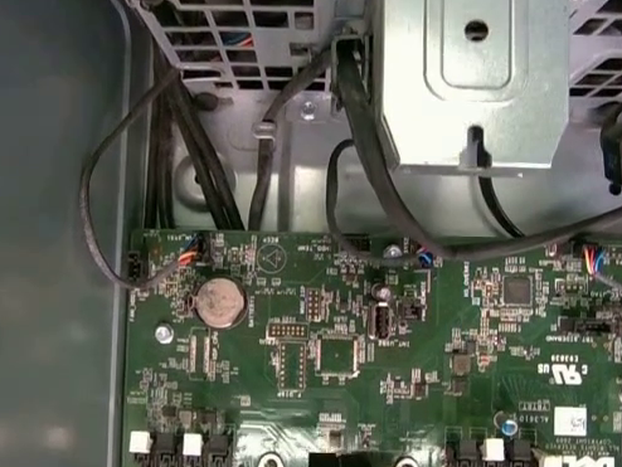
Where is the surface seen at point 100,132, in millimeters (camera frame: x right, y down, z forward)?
(-79, -37, 186)

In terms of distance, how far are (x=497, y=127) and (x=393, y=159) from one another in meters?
0.027

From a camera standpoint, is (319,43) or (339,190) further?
(339,190)

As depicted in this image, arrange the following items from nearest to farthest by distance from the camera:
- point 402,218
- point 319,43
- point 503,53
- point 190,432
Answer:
point 503,53 < point 402,218 < point 319,43 < point 190,432

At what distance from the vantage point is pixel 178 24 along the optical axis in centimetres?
16.8

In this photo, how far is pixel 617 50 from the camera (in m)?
0.179

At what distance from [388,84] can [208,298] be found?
0.113 m

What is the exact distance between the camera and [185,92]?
218 mm

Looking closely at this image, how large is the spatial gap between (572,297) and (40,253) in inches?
7.85

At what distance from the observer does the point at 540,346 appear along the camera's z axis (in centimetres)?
20.4

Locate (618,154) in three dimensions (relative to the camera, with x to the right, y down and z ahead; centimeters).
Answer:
(10.5, -2.7, 17.3)

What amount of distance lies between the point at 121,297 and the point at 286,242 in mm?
72

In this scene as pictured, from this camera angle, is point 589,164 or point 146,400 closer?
point 146,400

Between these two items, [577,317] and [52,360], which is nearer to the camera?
[52,360]

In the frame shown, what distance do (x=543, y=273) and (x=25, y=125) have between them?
0.195 m

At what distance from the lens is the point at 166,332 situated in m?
0.204

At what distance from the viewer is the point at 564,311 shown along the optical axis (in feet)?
0.674

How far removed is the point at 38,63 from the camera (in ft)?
0.472

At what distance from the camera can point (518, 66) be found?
13.1 cm

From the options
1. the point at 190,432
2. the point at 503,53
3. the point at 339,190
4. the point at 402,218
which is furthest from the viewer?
the point at 339,190

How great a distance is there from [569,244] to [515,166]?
0.098 m

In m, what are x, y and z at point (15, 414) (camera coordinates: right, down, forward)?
(-0.082, 0.050, 0.132)

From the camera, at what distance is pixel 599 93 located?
216 millimetres
